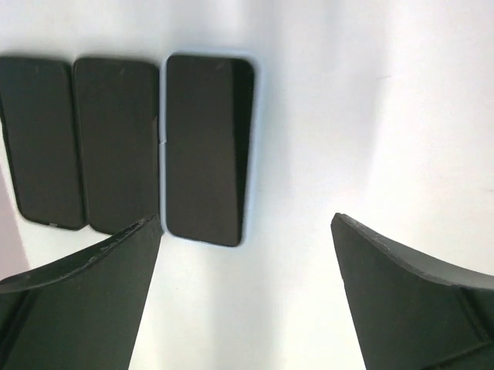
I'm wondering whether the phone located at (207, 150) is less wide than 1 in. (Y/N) N
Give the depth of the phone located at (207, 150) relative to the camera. 23.0 cm
